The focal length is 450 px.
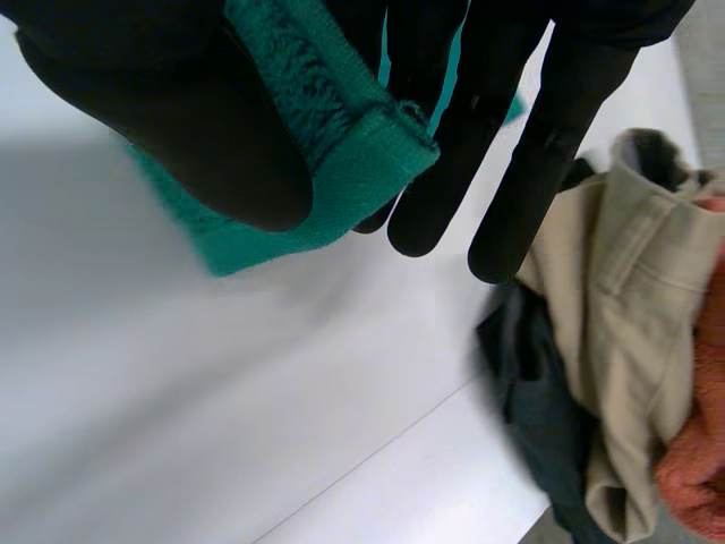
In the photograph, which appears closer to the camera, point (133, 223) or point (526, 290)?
point (133, 223)

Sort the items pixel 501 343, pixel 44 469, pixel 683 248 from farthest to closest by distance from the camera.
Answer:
pixel 501 343 > pixel 683 248 > pixel 44 469

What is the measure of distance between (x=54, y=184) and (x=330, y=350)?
142mm

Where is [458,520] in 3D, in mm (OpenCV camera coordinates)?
(63, 159, 280)

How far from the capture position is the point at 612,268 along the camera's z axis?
9.05 inches

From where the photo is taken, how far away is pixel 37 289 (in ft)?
0.544

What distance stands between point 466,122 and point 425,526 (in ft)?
0.783

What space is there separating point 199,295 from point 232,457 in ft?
0.247

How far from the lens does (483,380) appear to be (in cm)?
29.9

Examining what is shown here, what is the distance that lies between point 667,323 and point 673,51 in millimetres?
509

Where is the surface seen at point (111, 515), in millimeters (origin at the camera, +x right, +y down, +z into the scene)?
(-98, 98, 175)

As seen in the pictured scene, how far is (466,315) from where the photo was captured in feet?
0.965

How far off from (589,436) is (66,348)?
0.304 m

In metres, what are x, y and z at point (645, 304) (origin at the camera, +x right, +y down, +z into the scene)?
(0.145, 0.018, 0.225)

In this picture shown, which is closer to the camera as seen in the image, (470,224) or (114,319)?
(114,319)

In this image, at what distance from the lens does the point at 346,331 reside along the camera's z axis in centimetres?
24.0

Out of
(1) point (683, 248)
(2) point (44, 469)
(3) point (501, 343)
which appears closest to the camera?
(2) point (44, 469)

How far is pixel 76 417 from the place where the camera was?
170mm

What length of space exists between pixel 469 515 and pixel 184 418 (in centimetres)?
19.8

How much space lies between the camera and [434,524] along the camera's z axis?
0.268m

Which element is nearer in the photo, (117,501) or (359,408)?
(117,501)

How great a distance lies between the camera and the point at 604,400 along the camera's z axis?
0.251 m

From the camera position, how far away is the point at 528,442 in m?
0.268
